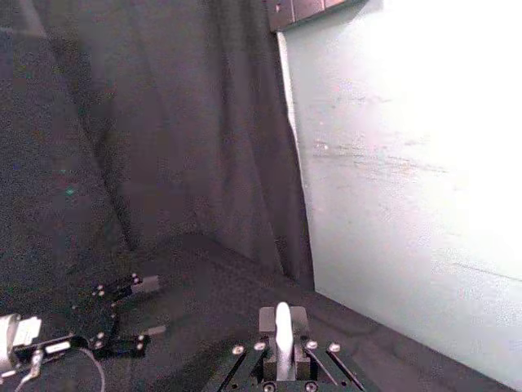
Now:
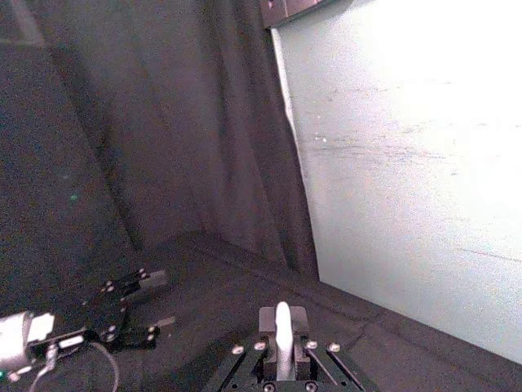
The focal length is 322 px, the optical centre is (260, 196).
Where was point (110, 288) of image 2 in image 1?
[101, 293]
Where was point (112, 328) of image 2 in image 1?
[100, 335]
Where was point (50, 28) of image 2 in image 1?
[53, 20]
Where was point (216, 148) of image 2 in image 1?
[216, 149]
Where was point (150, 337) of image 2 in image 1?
[139, 346]
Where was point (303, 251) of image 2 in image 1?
[299, 258]
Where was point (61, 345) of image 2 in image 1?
[47, 350]
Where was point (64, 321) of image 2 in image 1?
[51, 326]
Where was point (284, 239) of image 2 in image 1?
[280, 245]
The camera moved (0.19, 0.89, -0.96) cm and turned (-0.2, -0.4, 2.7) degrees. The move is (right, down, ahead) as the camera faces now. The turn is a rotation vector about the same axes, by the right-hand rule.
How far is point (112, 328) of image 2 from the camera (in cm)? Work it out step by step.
Match in image 1: (100, 335)
Lens distortion: small
Corrected for the turn = (100, 335) rotated by (0.2, 0.4, -2.7) degrees = (110, 340)
Disparity in y = 340 - 328 = 12 px
Pixels from centre = 340 - 196 = 144 px
Depth = (focal length × move down - pixels from centre × move ahead) / disparity = (322 × 0.89 - 144 × (-0.96)) / 12 = (286.58 - (-138.24)) / 12 = 424.82 / 12 = 35.4 cm
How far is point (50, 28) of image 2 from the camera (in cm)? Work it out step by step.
Match in image 1: (53, 20)
Lens distortion: small
Corrected for the turn = (53, 20) rotated by (0.2, 0.4, -2.7) degrees = (48, 29)
Disparity in x = 48 - 50 = -2 px, too small to triangulate
Depth by eye ≈ 65.1 cm
